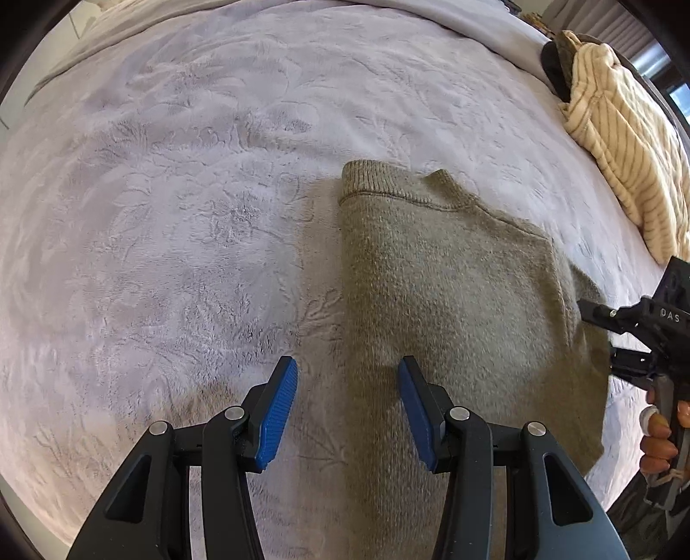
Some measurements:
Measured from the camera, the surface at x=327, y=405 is 14.0 centimeters away.
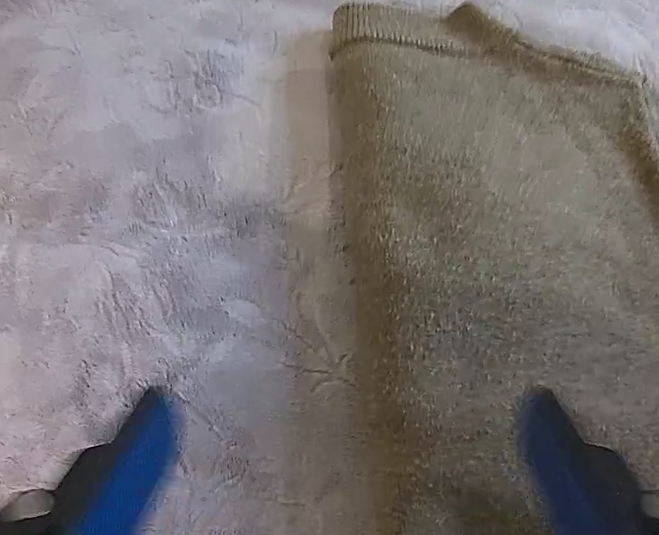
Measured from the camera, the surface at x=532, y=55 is 26.5 centimeters away.
